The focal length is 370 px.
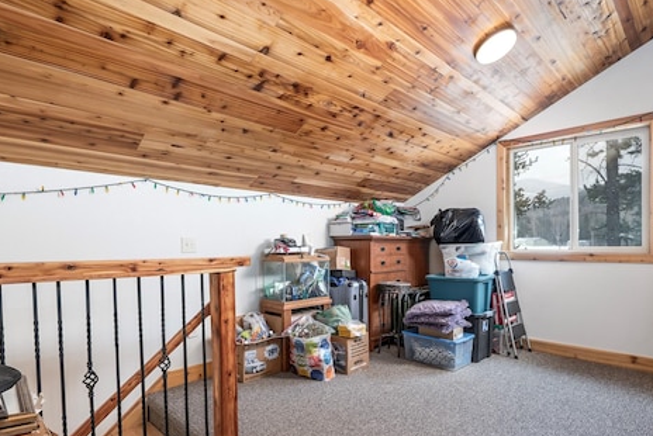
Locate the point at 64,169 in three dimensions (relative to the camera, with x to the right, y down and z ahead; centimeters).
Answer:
(-167, -31, 220)

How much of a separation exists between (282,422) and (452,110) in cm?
255

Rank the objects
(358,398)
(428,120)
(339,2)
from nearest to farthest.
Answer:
(339,2), (358,398), (428,120)

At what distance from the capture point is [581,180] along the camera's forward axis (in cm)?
356

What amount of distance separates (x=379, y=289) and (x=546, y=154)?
6.64ft

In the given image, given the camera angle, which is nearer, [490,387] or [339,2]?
[339,2]

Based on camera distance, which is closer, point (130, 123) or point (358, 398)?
point (130, 123)

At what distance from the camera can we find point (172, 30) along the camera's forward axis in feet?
5.21

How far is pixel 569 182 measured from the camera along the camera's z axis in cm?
362

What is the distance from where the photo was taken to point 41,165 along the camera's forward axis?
2117 mm

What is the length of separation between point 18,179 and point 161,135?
34.8 inches

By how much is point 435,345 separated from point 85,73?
3003 millimetres

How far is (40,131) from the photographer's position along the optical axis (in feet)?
5.97

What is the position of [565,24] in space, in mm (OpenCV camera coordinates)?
(1504, -1228, 2601)

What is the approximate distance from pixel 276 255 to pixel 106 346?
1.40 m

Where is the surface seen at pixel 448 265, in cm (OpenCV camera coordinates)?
(109, 44, 350)

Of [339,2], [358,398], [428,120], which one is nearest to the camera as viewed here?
[339,2]

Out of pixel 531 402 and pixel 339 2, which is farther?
pixel 531 402

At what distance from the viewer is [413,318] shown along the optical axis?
320 cm

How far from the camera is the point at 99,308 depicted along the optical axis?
7.61ft

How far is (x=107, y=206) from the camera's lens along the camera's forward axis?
238 cm

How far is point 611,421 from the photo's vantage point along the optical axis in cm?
221

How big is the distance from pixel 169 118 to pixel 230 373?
141cm
